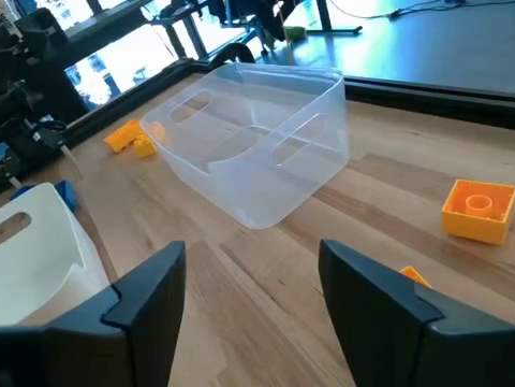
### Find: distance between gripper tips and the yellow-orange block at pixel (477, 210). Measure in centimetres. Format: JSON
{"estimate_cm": 17.5}

